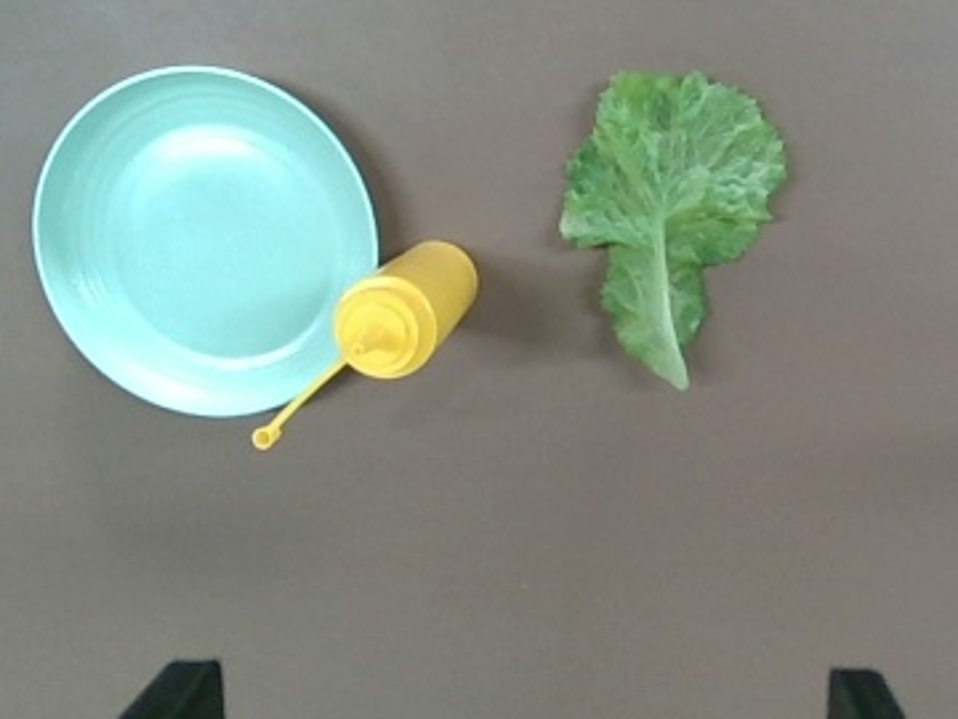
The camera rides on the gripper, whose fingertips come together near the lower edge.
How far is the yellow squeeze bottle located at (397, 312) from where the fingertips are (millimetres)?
308 millimetres
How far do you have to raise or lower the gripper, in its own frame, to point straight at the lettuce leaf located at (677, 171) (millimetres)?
Up by 92 millimetres
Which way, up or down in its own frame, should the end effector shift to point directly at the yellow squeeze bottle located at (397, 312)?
Up
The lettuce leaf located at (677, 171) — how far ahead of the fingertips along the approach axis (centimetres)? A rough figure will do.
42 centimetres
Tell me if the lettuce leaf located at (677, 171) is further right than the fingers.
Yes
